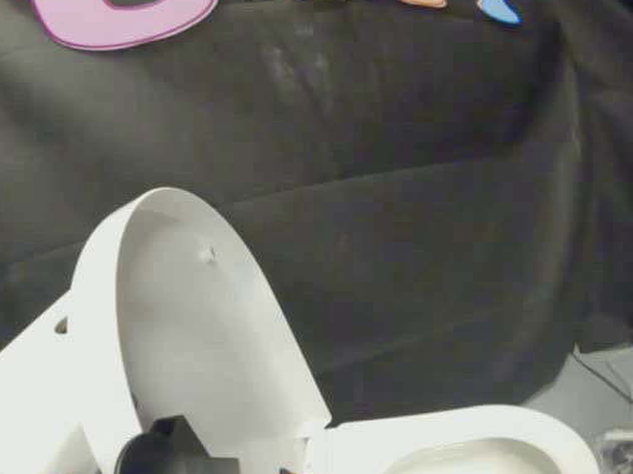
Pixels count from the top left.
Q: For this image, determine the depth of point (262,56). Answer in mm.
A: It's about 596 mm away.
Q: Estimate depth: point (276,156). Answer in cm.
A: 64.2 cm or so.
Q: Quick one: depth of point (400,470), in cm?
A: About 45.1 cm.
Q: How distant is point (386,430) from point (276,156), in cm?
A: My estimate is 48.8 cm.
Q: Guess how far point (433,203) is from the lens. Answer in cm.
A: About 77.8 cm.
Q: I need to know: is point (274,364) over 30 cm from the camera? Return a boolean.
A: True
